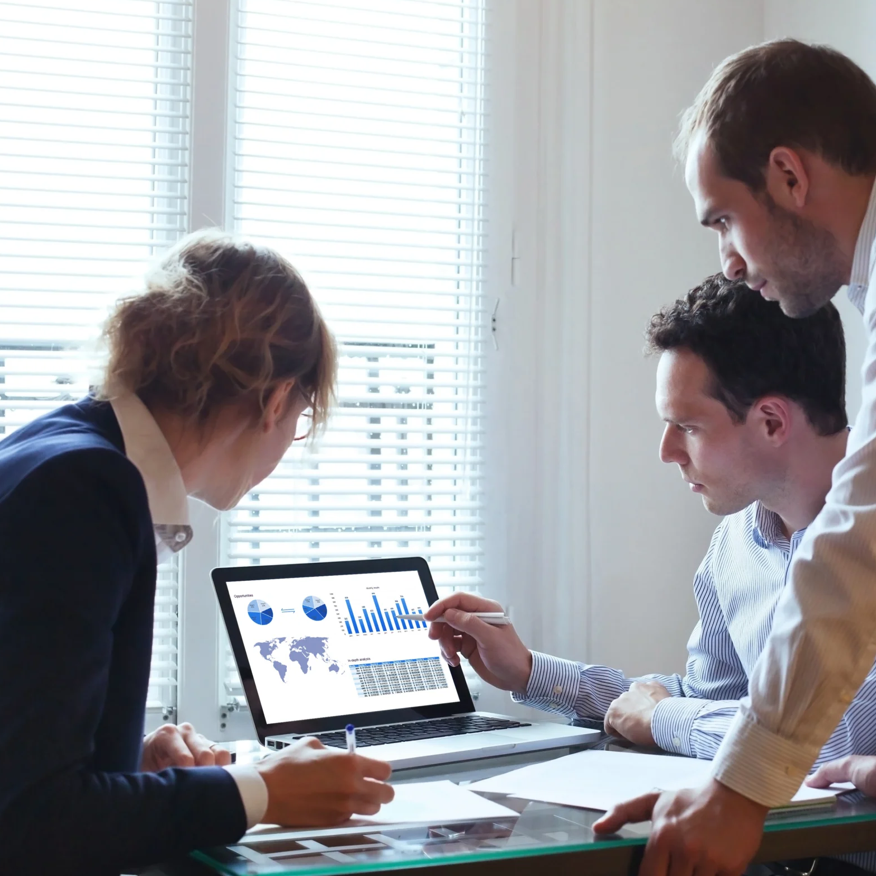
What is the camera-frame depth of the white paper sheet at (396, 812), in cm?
128.8
